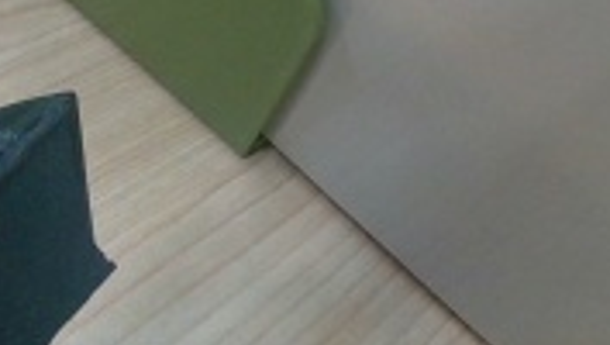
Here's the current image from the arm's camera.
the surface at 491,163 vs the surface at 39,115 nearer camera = The surface at 39,115
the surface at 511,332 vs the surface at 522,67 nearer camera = The surface at 522,67
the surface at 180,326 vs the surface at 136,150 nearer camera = The surface at 180,326
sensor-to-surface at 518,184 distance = 11 centimeters
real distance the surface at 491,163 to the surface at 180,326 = 9 centimeters
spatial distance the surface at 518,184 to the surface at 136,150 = 12 centimeters
